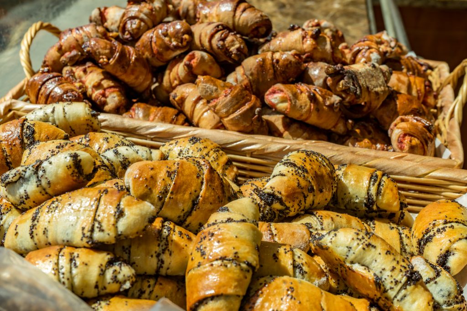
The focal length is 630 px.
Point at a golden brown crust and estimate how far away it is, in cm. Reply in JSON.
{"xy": [80, 220], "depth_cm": 46.8}
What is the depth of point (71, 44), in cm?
78.5
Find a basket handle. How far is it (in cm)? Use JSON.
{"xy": [29, 42], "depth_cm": 78.3}
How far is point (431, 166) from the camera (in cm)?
64.7
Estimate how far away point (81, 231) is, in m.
0.466
